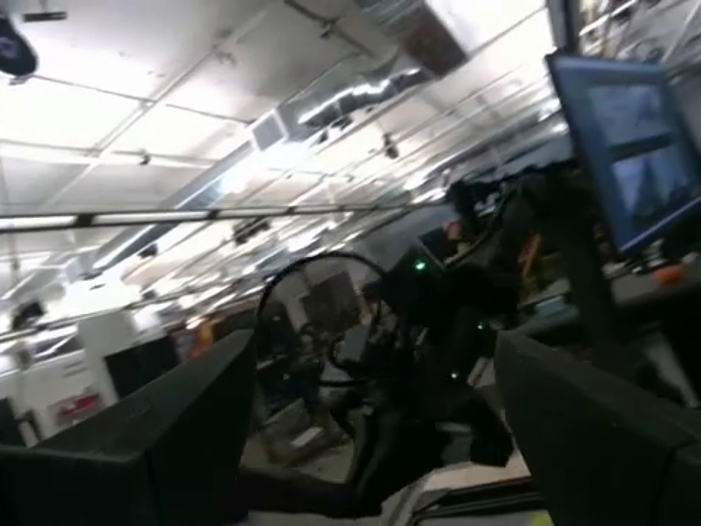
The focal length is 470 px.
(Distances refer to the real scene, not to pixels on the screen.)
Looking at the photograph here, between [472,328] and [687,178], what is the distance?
1094 millimetres

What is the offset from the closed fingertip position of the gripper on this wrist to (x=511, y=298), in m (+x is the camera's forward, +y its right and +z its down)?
(0.358, 0.151, 0.015)

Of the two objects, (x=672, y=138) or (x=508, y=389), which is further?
(x=672, y=138)

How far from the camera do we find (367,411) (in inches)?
15.62

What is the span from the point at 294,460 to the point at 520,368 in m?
4.273

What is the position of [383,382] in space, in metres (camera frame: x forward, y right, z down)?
(0.392, 0.027, 0.099)

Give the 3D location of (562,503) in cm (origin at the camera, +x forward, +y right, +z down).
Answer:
(8.2, 3.7, 4.1)

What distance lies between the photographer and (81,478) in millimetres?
44

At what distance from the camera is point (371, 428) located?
15.17 inches

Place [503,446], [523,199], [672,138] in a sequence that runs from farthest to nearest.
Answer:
1. [672,138]
2. [523,199]
3. [503,446]

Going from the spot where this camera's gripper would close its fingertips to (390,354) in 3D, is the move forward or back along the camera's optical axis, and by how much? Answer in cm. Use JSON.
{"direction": "forward", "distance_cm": 28.2}

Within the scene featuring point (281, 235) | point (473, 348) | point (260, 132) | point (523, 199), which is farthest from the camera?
point (281, 235)

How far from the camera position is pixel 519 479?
0.737 metres

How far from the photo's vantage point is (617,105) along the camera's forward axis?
1046mm

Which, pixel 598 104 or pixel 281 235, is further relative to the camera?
pixel 281 235

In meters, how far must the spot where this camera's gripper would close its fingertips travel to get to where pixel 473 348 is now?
0.345

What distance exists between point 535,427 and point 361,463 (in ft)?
1.025

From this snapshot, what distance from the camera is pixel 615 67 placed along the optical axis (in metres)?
1.102

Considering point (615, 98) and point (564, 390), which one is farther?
point (615, 98)

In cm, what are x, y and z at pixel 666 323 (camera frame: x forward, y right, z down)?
(94.1, 61.9, 11.9)

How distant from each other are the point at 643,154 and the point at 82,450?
4.088ft

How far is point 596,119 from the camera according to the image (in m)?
0.959

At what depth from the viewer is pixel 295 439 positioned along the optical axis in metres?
4.229

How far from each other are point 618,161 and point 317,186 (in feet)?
14.818

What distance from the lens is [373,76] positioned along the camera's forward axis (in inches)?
147.71

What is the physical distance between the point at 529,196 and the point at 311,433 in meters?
4.052

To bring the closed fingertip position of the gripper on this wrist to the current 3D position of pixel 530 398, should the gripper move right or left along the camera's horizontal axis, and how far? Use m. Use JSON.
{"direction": "right", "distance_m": 0.028}
